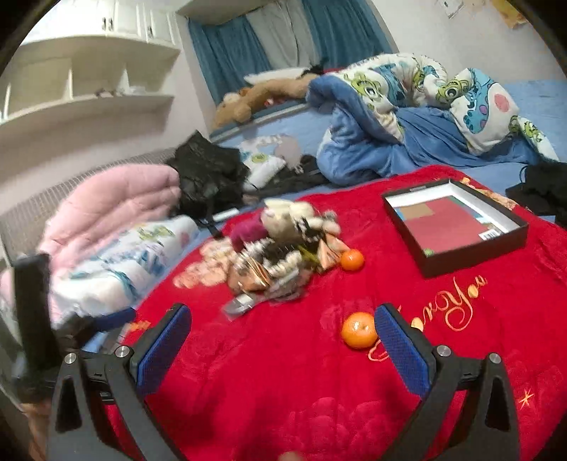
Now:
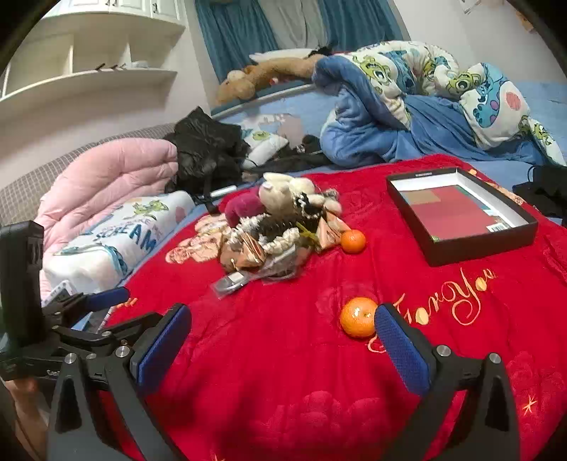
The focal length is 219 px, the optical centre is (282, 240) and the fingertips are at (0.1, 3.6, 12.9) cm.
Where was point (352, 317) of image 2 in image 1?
[352, 330]
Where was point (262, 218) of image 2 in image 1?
[266, 244]
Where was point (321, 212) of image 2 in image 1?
[321, 234]
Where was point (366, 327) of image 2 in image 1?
[366, 338]
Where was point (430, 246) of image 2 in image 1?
[424, 260]
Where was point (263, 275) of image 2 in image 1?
[269, 297]
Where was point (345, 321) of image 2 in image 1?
[346, 335]
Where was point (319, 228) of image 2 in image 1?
[319, 250]
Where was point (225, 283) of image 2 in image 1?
[233, 305]
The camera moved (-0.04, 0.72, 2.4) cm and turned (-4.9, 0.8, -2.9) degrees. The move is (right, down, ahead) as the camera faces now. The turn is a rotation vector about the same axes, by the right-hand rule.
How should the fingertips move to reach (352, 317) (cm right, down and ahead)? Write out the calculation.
Same point in image 1: (352, 330)
Lens distortion: too large to triangulate
Depth ≈ 18.7 cm
Right of the camera ≈ 6.6 cm
Down from the camera ≈ 7.1 cm
From the fingertips = (right, down, depth) - fingertips = (6.6, 7.1, 18.7) - (0.1, 3.6, 12.9) = (6.5, 3.5, 5.8) cm
Between the fingers? no
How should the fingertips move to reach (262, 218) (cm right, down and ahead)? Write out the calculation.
Same point in image 1: (266, 244)
Lens distortion: small
Corrected for the turn = (266, 244) rotated by (4.9, -0.8, 2.9) degrees = (263, 224)
Parallax in y = 224 - 218 = 6 px, too small to triangulate
Depth ≈ 33.4 cm
Right of the camera = (x - centre x) * depth / focal length = (262 - 282) * 33.4 / 219 = -3.1 cm
Down from the camera = (y - centre y) * depth / focal length = (218 - 240) * 33.4 / 219 = -3.4 cm
From the fingertips = (right, down, depth) - fingertips = (-3.1, -3.4, 33.4) - (0.1, 3.6, 12.9) = (-3.2, -7.0, 20.5) cm
Between the fingers? no
